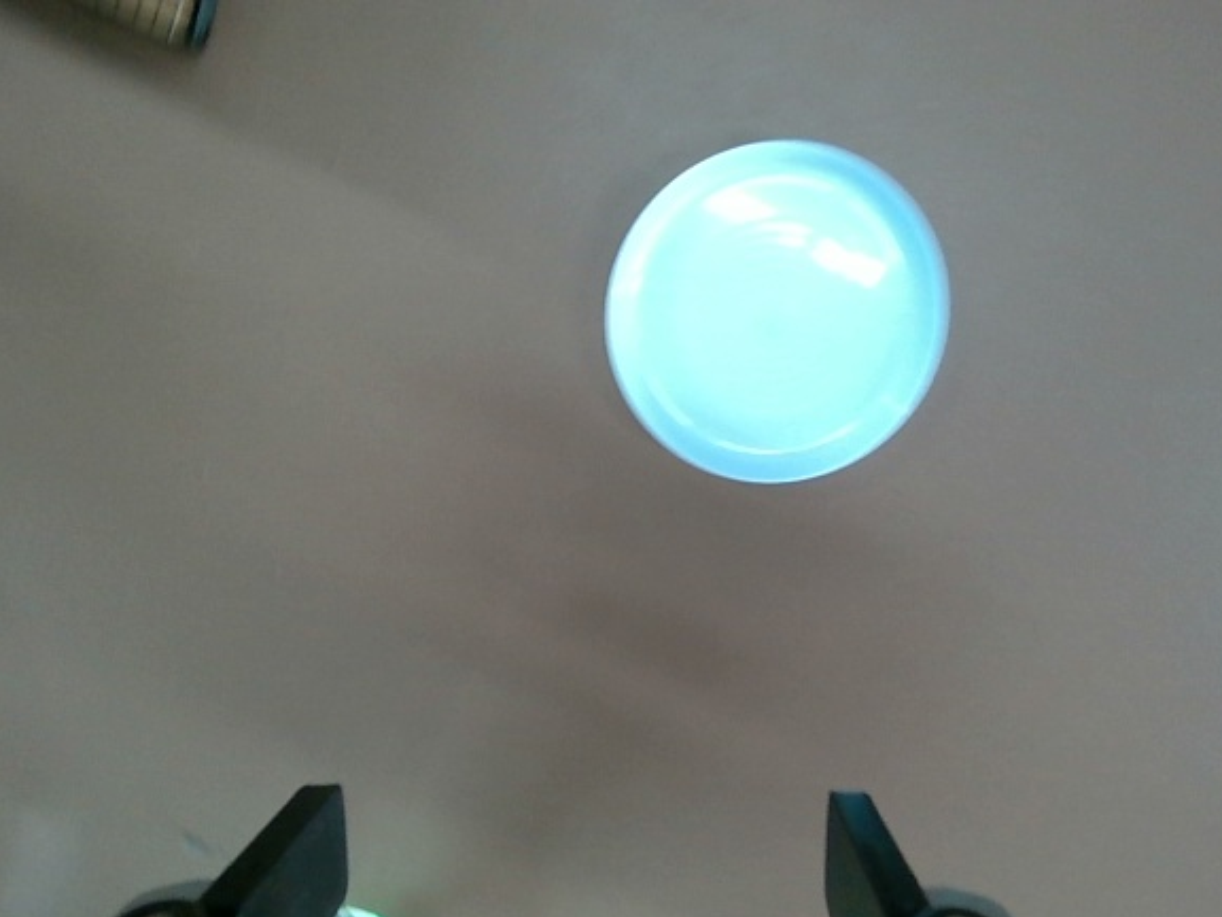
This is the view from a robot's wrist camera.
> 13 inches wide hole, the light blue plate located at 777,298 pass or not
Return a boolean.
True
